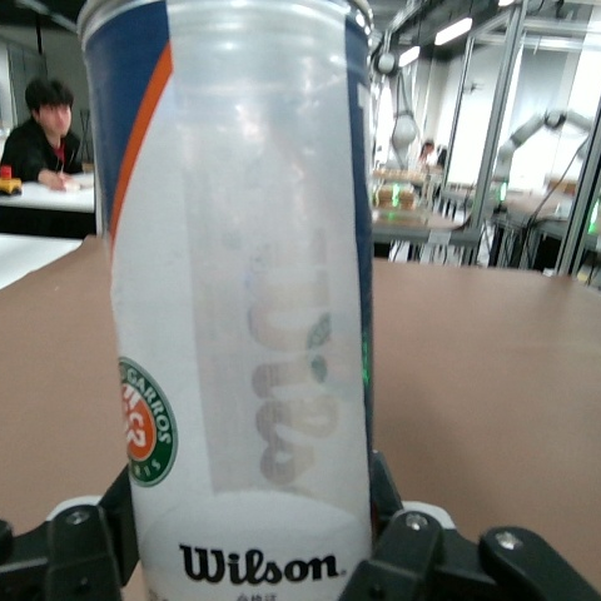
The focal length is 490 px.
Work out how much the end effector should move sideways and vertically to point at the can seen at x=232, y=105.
Just 0.1 centimetres left and 10.8 centimetres up.
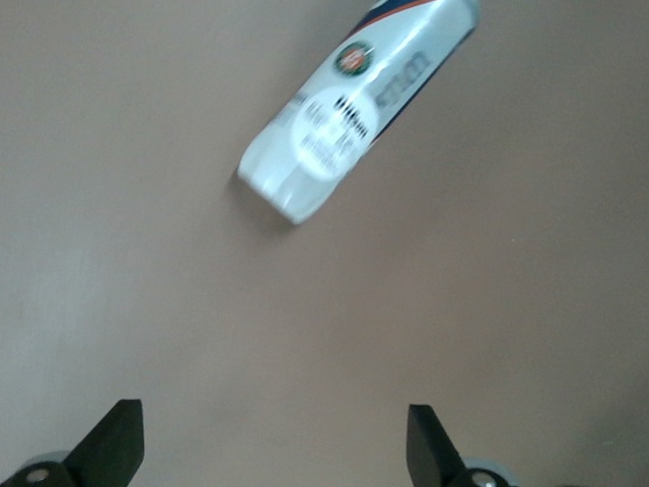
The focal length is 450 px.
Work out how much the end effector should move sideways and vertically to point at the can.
Just 4.8 centimetres right and 16.8 centimetres up.
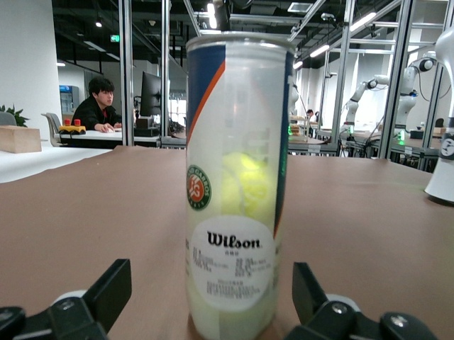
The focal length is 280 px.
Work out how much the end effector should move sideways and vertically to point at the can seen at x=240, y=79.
Just 1.7 centimetres right and 11.6 centimetres up.
